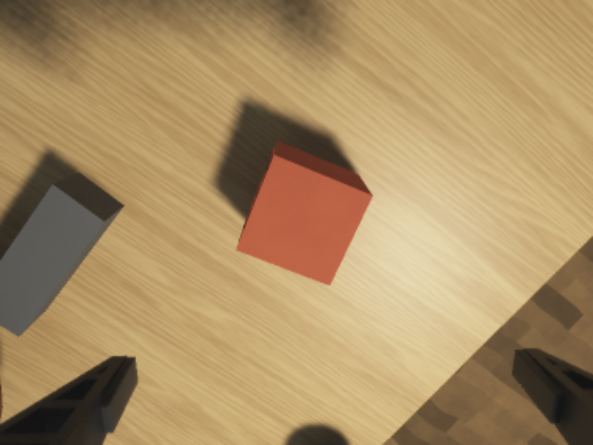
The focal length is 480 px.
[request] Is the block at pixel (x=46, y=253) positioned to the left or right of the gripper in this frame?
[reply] It's left for the block at pixel (x=46, y=253).
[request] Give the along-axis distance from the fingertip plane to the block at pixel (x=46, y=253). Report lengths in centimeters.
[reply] 12.6 centimeters from the fingertips.
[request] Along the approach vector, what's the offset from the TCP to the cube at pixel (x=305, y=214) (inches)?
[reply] Around 4.2 inches forward.
